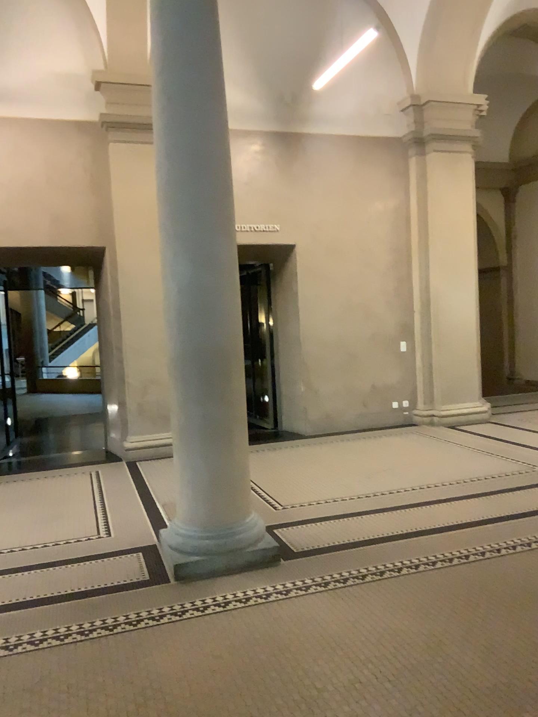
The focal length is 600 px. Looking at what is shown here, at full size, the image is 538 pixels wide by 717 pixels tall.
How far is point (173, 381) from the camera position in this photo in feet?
12.8

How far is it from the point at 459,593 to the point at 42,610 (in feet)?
7.69

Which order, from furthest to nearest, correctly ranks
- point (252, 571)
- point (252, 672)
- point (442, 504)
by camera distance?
point (442, 504) > point (252, 571) > point (252, 672)

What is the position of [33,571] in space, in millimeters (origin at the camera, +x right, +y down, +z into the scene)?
(-1532, 1445, 3906)

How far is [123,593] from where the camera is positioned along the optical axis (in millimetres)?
3537

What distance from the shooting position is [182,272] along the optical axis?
385 centimetres

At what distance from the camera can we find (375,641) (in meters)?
2.88

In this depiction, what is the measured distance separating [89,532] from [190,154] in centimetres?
294

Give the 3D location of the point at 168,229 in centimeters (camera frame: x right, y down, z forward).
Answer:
(-63, -77, 379)

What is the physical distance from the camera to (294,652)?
2.83m

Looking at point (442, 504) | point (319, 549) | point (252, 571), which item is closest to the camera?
point (252, 571)

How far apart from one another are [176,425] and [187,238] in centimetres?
123

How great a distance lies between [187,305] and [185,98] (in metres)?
1.33

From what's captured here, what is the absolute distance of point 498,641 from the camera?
2824 millimetres

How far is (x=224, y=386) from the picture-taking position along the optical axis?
158 inches

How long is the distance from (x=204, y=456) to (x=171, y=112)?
2.23 meters

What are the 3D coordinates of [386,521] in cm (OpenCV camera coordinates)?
(89, 127, 445)

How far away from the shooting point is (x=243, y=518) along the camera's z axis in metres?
4.08

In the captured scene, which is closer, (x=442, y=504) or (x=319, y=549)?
(x=319, y=549)

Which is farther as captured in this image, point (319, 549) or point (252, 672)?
point (319, 549)

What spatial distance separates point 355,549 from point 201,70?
10.9 feet

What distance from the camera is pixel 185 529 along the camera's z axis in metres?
3.98

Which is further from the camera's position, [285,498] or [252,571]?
[285,498]
